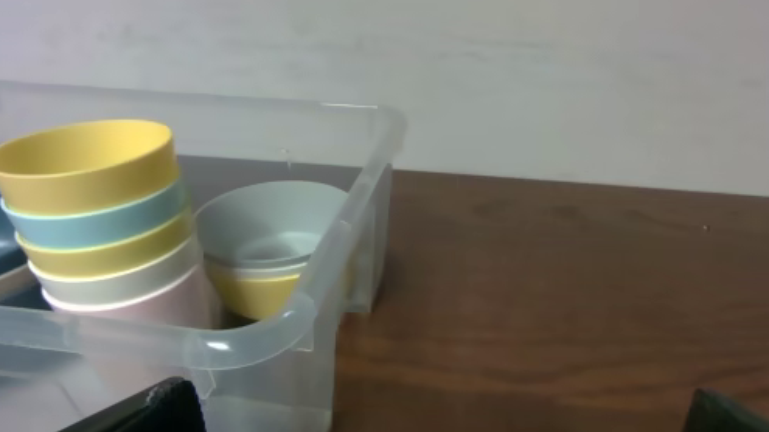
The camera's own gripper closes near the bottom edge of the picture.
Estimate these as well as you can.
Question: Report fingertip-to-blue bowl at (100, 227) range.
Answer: approximately 19.6 centimeters

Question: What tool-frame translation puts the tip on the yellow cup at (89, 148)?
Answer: left by 17.8 centimeters / up by 0.8 centimeters / forward by 18.0 centimeters

